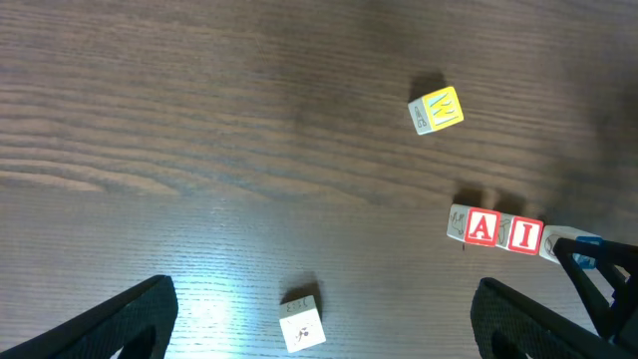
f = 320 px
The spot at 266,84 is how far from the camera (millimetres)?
275

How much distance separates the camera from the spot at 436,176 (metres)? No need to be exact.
0.30

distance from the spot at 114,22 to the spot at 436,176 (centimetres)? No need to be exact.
30

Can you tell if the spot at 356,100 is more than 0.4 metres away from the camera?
No.

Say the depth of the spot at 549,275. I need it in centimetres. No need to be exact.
31

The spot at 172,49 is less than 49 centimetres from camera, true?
Yes.

